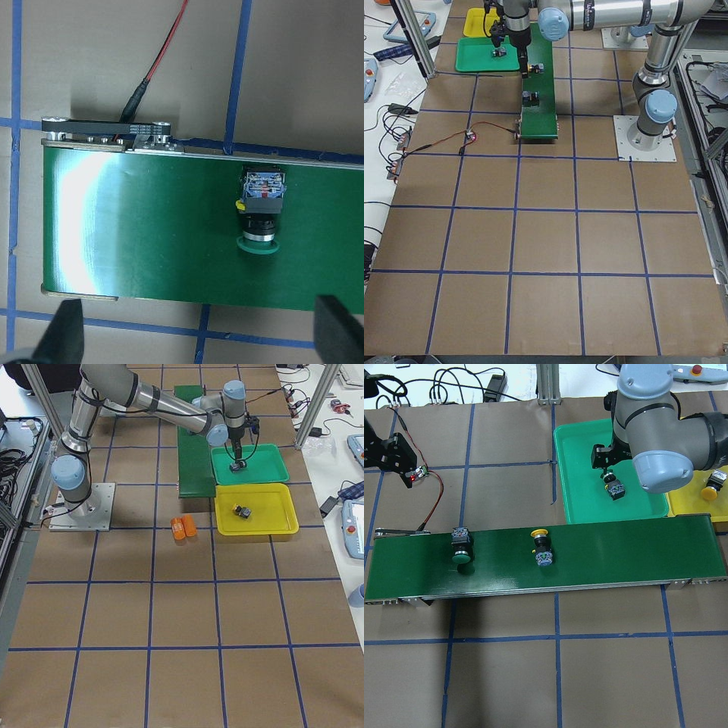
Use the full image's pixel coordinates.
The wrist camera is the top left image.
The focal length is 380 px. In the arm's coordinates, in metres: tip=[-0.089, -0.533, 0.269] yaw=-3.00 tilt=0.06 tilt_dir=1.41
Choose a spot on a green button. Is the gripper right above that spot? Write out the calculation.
Green button: pixel (261, 217)
Going straight down, the gripper lands at: (183, 192)
Offset right in the image ~ 0.073 m
Offset up in the image ~ -0.024 m
Image right, in the arm's axes = (cos(yaw), sin(yaw)) = (cos(-3.00), sin(-3.00)) = (-0.990, -0.141)
Image up, in the arm's axes = (-sin(yaw), cos(yaw)) = (0.141, -0.990)
Move = offset right * image right + offset up * image up = 0.073 * (-0.990, -0.141) + (-0.024) * (0.141, -0.990) = (-0.076, 0.013) m
Goal = tip + move = (-0.089, -0.533) + (-0.076, 0.013) = (-0.165, -0.520) m
Distance to move = sqrt((-0.076)**2 + 0.013**2) = 0.077 m
Lined up (within 0.02 m)? 0.077 >= 0.02, so no
